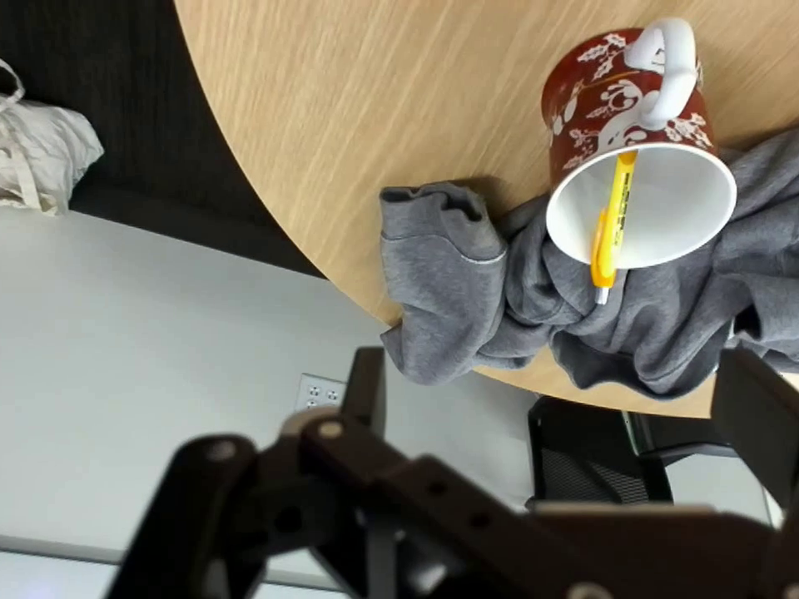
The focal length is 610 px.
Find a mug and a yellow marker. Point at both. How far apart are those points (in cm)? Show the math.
Mug: at (622, 94), depth: about 29.1 cm
Yellow marker: at (611, 219), depth: about 31.9 cm
Offset across the image: about 5.6 cm
Depth offset = 31.9 - 29.1 = 2.8 cm
Straight-line distance = sqrt(offset across the image^2 + depth offset^2) = sqrt(5.6^2 + 2.8^2) = 6.3 cm
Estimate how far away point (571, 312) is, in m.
0.43
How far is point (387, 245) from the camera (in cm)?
45.7
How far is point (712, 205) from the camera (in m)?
0.31
